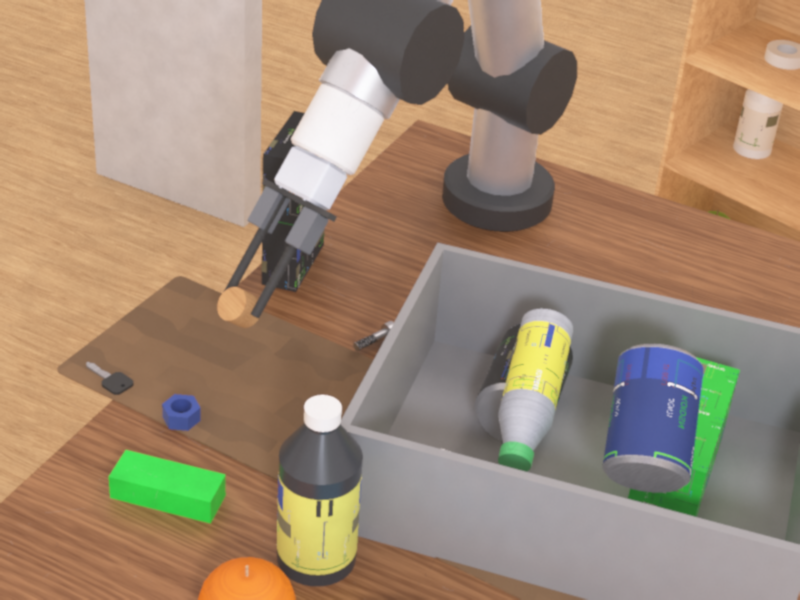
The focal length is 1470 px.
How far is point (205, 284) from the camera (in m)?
3.054
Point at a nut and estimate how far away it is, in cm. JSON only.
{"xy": [181, 406], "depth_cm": 142.7}
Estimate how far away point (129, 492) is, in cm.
132.4
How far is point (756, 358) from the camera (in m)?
1.431
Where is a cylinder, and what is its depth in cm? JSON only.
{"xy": [237, 307], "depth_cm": 141.6}
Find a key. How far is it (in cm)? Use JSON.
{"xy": [112, 380], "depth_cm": 145.7}
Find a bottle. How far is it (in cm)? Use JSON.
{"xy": [318, 497], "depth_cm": 120.3}
